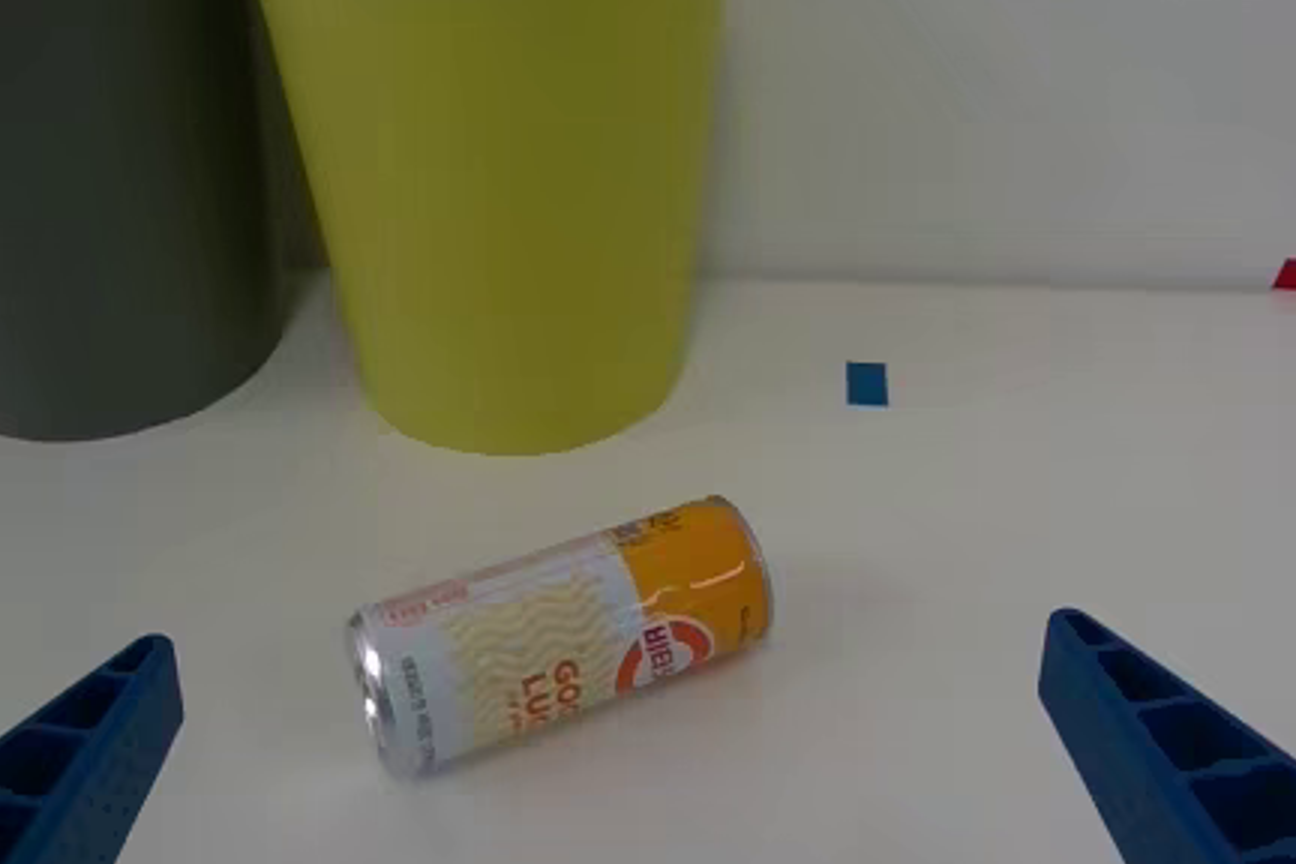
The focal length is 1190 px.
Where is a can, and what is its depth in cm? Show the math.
Position in the image: (445, 670)
Edges: (364, 700), (762, 567)
Span in pixels = √((762 - 364)² + (700 - 567)²) = 420 px
Actual span ≈ 13.3 cm
Distance = focal length × actual span / span in pixels = 1190 × 13.3 / 420 = 37.7 cm
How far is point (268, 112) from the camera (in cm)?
60.9
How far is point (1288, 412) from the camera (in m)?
0.536
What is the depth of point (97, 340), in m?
0.514
